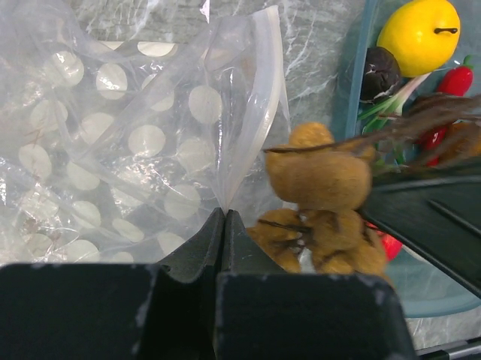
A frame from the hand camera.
> Suppose the image is cut in two down the middle and only the right piece is saved. Is the part of the teal tray at pixel [430, 284] in the saved piece?
Yes.
> To centre the teal tray at pixel [430, 284] in view, should the wrist camera pan left or right?
Right.
